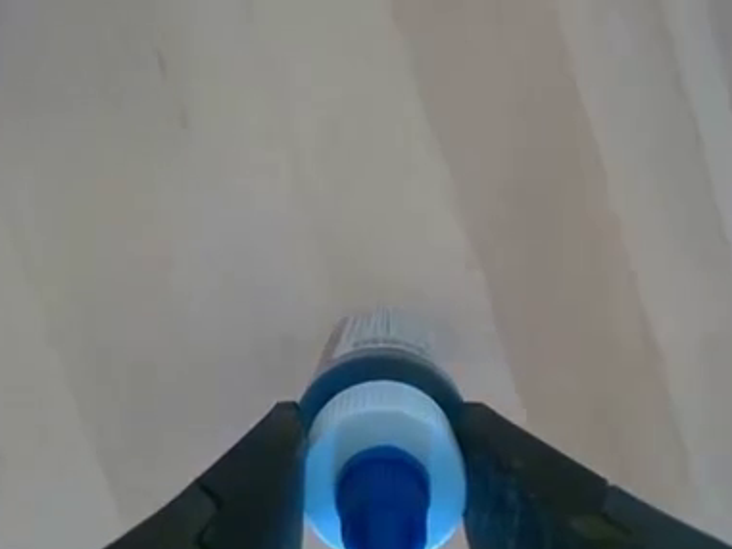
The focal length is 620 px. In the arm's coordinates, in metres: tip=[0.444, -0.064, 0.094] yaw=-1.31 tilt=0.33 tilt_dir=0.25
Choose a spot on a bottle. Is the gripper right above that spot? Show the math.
Bottle: pixel (381, 398)
Where the gripper would land: (369, 444)
Error right in the picture ≈ 0.000 m
Error up in the picture ≈ 0.009 m
Picture right, in the arm's axes = (cos(yaw), sin(yaw)) = (cos(-1.31), sin(-1.31)) = (0.258, -0.966)
Picture up, in the arm's axes = (-sin(yaw), cos(yaw)) = (0.966, 0.258)
Move = error right * picture right + error up * picture up = 0.000 * (0.258, -0.966) + 0.009 * (0.966, 0.258) = (0.009, 0.002) m
New position = tip + move = (0.444, -0.064) + (0.009, 0.002) = (0.453, -0.062) m
Distance to move = sqrt(0.009^2 + 0.002^2) = 0.009 m
Lined up (within 0.02 m)? 0.009 < 0.02, so yes
